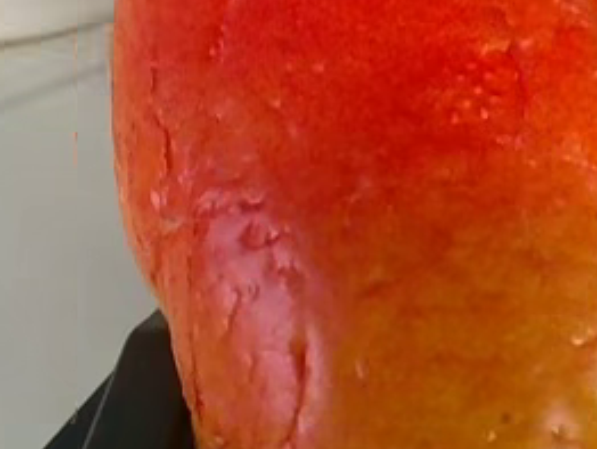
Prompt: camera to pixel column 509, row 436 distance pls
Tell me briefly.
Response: Close to 0.053 m.

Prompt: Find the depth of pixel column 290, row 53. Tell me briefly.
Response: Estimated at 0.062 m.

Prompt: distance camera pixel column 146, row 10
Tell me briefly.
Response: It's 0.071 m away.

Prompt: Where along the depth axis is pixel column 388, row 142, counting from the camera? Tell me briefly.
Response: It's about 0.058 m away.

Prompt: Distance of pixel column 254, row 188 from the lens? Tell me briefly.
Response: 0.061 m or so.

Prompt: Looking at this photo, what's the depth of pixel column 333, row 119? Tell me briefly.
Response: Around 0.059 m.

